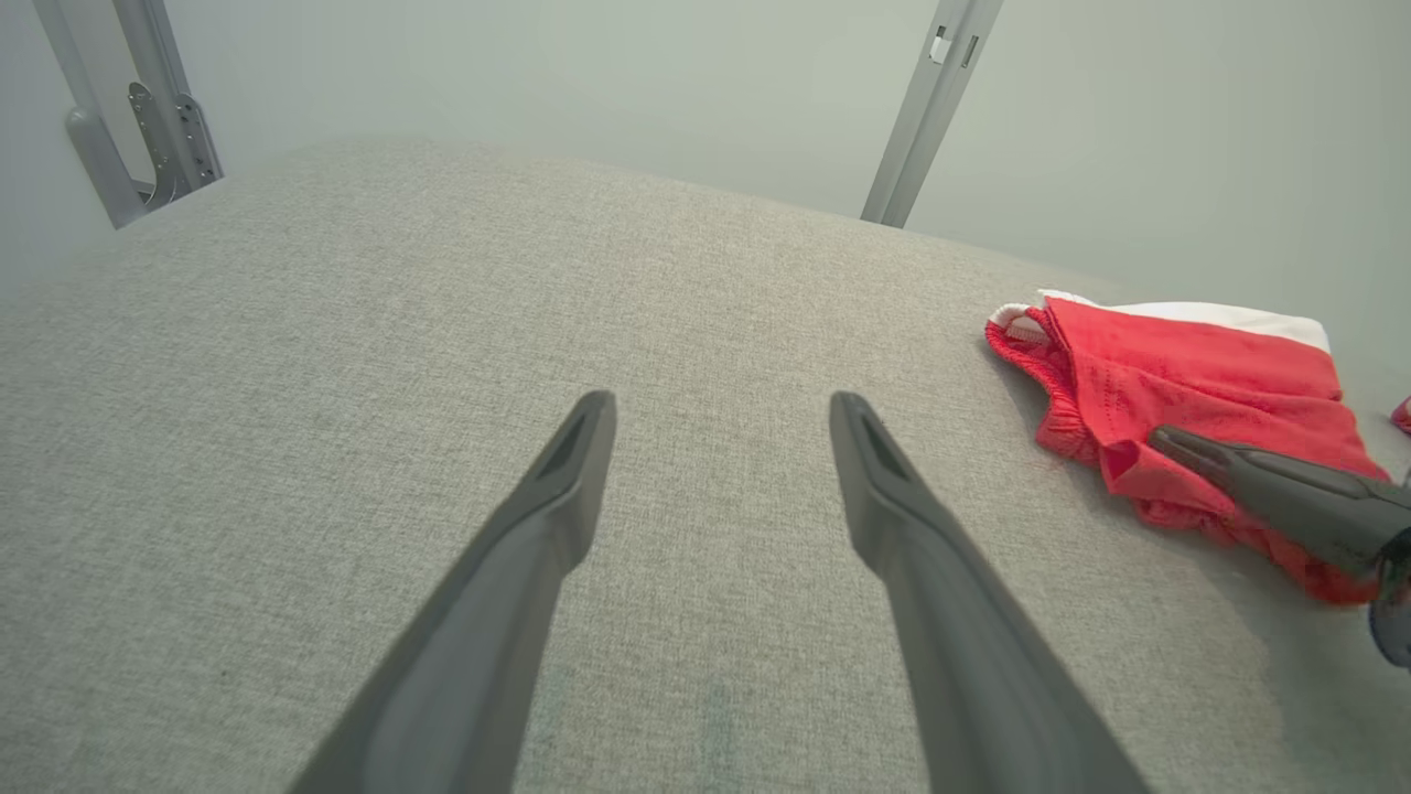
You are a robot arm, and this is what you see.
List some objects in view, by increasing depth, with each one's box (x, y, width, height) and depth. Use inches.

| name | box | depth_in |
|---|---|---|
| red folded cloth | [987, 292, 401, 311] | 9.3 |
| metal frame post | [861, 0, 141, 228] | 24.5 |
| metal frame post | [33, 0, 190, 227] | 29.4 |

